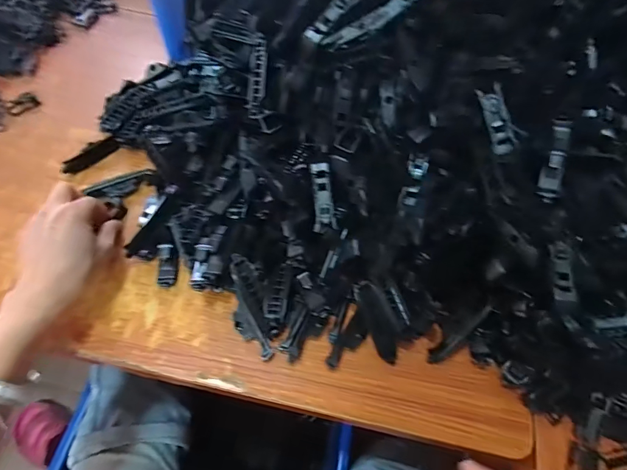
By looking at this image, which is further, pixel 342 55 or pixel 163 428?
pixel 163 428

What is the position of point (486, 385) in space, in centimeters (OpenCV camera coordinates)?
(15.5, 13.4, 35.6)

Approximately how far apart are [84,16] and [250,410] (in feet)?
2.240

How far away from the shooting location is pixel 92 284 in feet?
1.286

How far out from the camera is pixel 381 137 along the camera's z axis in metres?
0.356

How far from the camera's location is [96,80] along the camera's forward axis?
56.8cm

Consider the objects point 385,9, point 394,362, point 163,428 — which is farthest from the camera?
point 163,428

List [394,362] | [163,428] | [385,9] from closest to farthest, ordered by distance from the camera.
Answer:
1. [385,9]
2. [394,362]
3. [163,428]

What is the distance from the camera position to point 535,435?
345 mm

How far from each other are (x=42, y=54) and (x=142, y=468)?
21.97 inches

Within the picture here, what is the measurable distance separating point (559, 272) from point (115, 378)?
52.7 centimetres

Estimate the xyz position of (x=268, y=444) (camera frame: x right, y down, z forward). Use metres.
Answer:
(-0.081, 0.373, 0.706)

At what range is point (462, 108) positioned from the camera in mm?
351

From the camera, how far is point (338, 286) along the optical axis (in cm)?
36.9

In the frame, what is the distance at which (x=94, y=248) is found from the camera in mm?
351

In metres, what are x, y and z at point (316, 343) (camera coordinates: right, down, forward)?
(0.003, 0.102, 0.371)

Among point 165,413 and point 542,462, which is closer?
point 542,462

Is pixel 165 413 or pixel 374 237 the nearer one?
pixel 374 237

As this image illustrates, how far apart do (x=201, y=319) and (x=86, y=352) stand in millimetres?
102

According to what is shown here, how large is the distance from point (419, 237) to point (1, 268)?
0.402m

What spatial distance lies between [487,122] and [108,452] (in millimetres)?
525

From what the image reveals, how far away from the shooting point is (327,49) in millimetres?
354

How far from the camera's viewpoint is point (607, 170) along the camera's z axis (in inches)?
15.32
